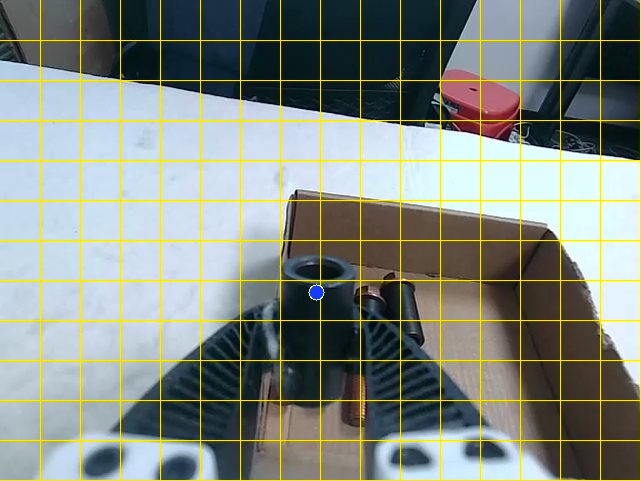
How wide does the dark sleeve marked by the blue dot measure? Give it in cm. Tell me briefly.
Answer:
2.5 cm or so.
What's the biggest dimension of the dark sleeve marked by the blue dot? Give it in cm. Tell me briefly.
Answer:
It's about 4.1 cm long.
